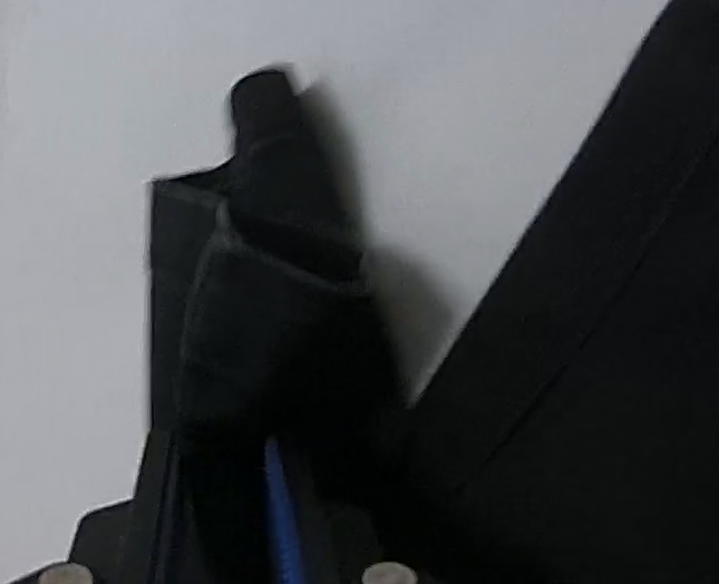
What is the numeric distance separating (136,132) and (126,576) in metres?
0.26

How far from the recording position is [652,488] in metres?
0.10

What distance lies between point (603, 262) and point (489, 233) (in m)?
0.04

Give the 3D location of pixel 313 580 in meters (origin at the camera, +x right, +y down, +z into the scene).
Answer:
(-0.004, 0.036, 0.081)

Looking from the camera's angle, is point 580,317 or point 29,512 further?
point 29,512

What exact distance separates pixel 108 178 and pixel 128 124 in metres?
0.03

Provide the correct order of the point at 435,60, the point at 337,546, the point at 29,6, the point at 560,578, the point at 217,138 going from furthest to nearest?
1. the point at 29,6
2. the point at 217,138
3. the point at 435,60
4. the point at 560,578
5. the point at 337,546

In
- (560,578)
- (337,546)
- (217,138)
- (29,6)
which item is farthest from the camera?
(29,6)

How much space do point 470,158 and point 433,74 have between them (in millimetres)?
27

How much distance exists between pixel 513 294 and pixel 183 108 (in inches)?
7.17

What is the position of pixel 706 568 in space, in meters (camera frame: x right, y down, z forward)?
(0.057, 0.043, 0.094)

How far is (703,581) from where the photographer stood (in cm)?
9.3

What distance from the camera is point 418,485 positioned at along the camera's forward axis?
14.1cm

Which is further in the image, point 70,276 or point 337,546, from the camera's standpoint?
point 70,276

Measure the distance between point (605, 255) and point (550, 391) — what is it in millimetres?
26

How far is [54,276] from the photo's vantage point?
1.178 feet

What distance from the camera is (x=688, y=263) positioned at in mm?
105

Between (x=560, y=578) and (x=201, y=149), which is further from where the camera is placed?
(x=201, y=149)

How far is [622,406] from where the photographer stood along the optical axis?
11.1cm

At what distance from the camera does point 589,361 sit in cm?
11.7

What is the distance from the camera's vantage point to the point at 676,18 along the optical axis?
110 millimetres

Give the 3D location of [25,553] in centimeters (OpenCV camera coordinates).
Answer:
(-19.9, 16.6, 37.0)

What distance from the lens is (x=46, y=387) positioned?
1.173 feet
